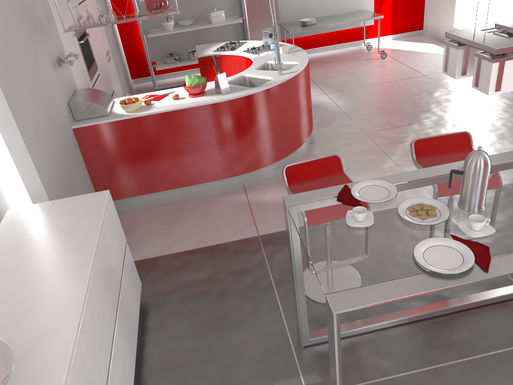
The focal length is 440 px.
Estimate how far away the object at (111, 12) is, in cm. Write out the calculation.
Endpoints: (108, 0), (114, 21)
True size: about 18.5 cm
Size in the image = sqrt((114 - 108)^2 + (21 - 0)^2) = 22 px
Distance from the camera = focal length * true size / size in the image = 440 * 18.5 / 22 = 370.0 cm
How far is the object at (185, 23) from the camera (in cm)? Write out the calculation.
Endpoints: (178, 22), (194, 20)
True size: about 26.2 cm
Size in the image = sqrt((194 - 178)^2 + (22 - 20)^2) = 16 px
Distance from the camera = focal length * true size / size in the image = 440 * 26.2 / 16 = 720.5 cm
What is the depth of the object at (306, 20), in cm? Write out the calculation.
Endpoints: (299, 20), (316, 20)
True size: about 26.0 cm
Size in the image = 316 - 299 = 17 px
Distance from the camera = focal length * true size / size in the image = 440 * 26.0 / 17 = 672.9 cm
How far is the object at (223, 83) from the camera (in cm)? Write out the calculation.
Endpoints: (218, 74), (224, 94)
True size: about 19.7 cm
Size in the image = sqrt((224 - 218)^2 + (94 - 74)^2) = 21 px
Distance from the camera = focal length * true size / size in the image = 440 * 19.7 / 21 = 412.8 cm
